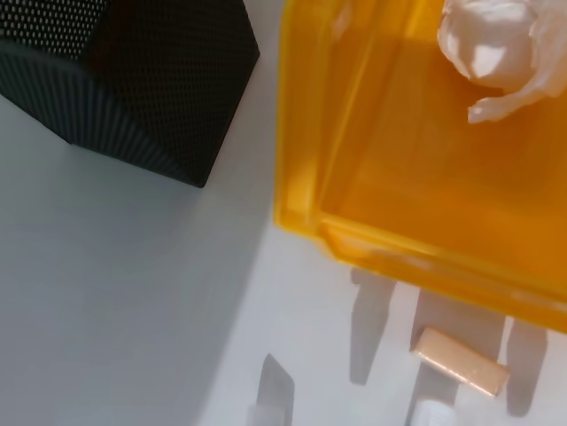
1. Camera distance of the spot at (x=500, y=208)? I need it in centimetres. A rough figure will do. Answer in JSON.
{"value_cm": 22}
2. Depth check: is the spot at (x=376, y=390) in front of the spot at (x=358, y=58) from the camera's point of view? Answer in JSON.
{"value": false}
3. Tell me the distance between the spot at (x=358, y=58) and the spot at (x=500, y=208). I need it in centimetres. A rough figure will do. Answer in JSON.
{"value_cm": 9}
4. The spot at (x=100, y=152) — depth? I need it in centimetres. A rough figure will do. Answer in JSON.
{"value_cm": 24}
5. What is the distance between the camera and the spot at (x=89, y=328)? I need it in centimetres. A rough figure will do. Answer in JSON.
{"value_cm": 23}
